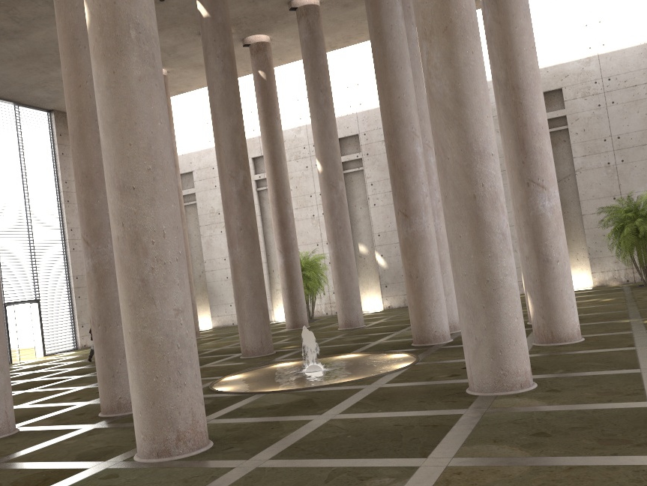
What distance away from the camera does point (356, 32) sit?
24701 millimetres

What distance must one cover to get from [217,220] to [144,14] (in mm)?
23043

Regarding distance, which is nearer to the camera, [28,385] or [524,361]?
[524,361]

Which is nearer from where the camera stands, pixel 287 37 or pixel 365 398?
pixel 365 398

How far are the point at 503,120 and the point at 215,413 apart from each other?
7215 millimetres

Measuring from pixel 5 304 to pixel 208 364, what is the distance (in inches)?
520

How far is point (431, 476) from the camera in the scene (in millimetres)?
5454

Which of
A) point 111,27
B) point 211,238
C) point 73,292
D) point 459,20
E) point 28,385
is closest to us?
point 111,27

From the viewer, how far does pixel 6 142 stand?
2662cm

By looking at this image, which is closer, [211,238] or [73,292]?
[73,292]

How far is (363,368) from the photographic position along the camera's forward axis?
1191 centimetres

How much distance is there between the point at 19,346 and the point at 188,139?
15.1 metres

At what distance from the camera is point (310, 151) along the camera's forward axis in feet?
93.5

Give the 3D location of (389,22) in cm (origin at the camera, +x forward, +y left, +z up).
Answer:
(1429, -142, 474)

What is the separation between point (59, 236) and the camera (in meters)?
28.5

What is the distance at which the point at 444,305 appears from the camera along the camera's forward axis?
1417 cm

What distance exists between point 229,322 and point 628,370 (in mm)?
23088

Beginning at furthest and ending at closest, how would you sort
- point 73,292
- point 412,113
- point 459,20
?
1. point 73,292
2. point 412,113
3. point 459,20

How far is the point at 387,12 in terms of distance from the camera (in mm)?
14298

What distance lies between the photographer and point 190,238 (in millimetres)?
31191

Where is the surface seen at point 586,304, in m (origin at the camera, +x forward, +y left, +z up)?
(18.34, -7.19, -1.67)

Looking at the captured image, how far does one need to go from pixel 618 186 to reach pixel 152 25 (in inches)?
803

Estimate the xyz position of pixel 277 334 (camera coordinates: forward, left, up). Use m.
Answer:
(21.97, 1.54, -3.04)
